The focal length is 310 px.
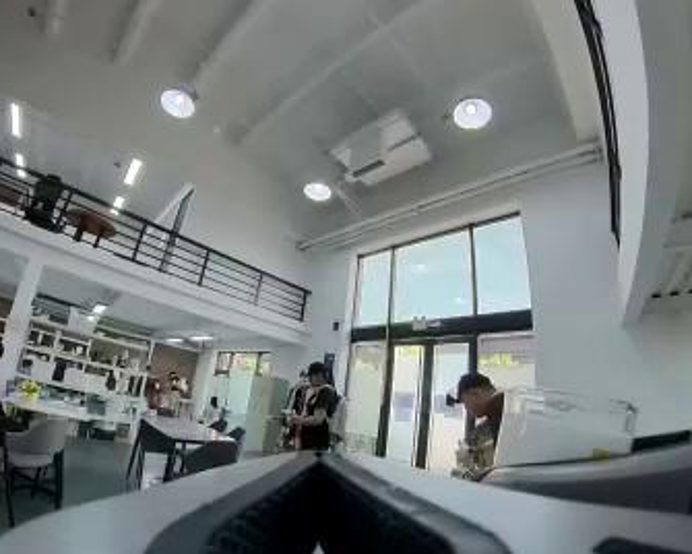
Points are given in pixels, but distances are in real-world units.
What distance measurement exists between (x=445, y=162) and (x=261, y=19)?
12.135 ft

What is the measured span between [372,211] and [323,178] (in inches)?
50.43

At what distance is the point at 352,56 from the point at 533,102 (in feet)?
9.232

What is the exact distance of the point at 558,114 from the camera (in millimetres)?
4306

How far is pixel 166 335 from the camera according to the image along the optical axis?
267.38 inches

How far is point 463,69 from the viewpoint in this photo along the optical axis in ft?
13.077

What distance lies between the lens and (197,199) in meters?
5.313

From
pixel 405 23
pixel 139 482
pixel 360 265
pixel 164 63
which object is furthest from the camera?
pixel 360 265

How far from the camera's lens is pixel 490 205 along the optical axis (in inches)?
191.99

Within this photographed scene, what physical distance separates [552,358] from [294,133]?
536.8 cm

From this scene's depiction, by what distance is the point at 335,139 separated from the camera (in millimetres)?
5464

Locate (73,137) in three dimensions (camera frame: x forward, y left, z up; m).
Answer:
(4.495, 5.111, 2.842)

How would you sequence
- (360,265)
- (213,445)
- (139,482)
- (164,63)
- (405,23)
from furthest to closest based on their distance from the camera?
(360,265) → (164,63) → (405,23) → (139,482) → (213,445)

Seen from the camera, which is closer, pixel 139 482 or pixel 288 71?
pixel 139 482

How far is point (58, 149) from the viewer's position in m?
4.668

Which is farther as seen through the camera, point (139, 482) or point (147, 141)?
point (147, 141)

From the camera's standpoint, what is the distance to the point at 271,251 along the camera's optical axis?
6455 millimetres

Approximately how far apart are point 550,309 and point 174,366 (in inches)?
305.04

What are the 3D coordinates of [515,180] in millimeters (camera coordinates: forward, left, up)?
(4484, -2586, 1488)

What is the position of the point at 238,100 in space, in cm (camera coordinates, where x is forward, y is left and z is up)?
(477.0, 174.3, 302.6)

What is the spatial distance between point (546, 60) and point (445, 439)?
220.17 inches

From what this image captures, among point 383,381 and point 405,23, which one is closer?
point 405,23

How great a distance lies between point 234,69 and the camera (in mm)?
4244
